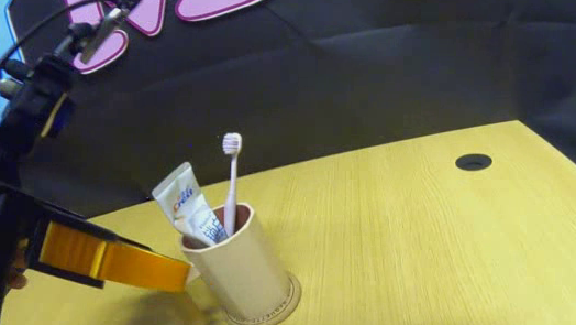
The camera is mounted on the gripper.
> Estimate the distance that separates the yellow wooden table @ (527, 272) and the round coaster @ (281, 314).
~23.9 centimetres
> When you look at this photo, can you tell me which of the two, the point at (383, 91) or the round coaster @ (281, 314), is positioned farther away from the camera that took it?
The point at (383, 91)
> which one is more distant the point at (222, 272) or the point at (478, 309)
The point at (222, 272)
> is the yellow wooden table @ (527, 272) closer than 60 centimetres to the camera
Yes
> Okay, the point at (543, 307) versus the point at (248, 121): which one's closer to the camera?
The point at (543, 307)
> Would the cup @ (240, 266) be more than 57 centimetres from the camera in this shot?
No
